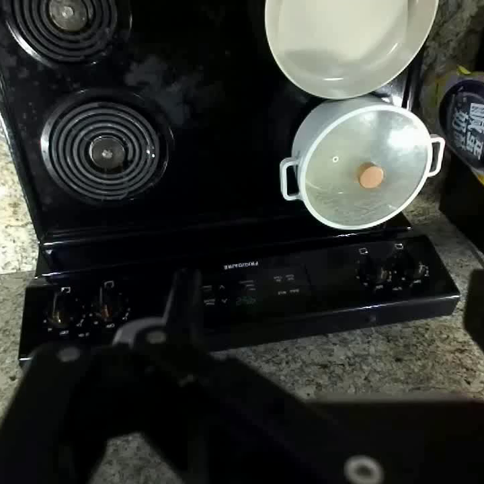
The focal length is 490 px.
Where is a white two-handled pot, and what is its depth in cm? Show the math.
Position in the image: (365, 160)
Endpoints: (322, 222), (396, 107)
Span in the image = √((396 - 322)² + (222 - 107)²) = 137 px
Real span ≈ 22.6 cm
Distance = focal length × real span / span in the image = 490 × 22.6 / 137 = 80.8 cm
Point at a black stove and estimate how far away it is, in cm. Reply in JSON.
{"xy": [152, 108], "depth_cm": 83.1}
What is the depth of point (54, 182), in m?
0.871
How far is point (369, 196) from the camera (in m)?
0.888
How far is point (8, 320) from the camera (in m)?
0.915
